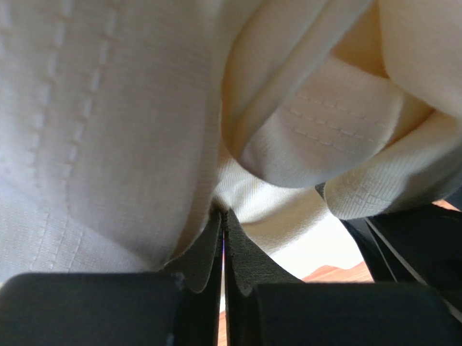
Is the cloth at [86, 97] leftward or rightward of the gripper?
left
